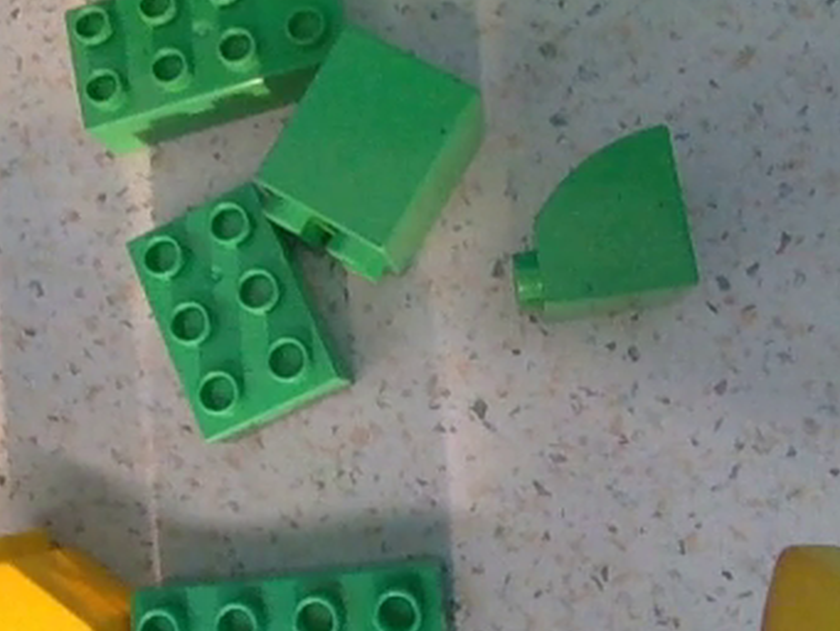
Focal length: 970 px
(1) Seen from the camera, is the motion left or right when the hand shifts sideways from where the smooth green block near (x=373, y=151) is to where the six-stud green brick near (x=240, y=319) is?
Solution: left
(2) After turning the image 90 degrees clockwise, is the six-stud green brick near (x=240, y=319) below or above the smooth green block near (x=373, y=151)?
Solution: above
(3) Should a person facing the camera turn left to look at the eight-stud green brick near (x=208, y=43)?
Solution: no
(4) If you cut the picture in two and binned the half without the eight-stud green brick near (x=208, y=43), which half, left or right, did you bin?
Solution: right
